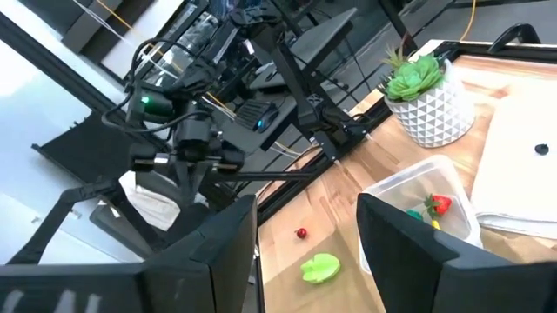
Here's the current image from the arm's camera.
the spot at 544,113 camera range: 0.432 metres
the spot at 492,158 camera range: 0.439 metres
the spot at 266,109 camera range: 1.288 metres
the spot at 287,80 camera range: 0.703 metres
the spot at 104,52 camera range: 3.439 metres
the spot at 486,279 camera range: 0.047 metres
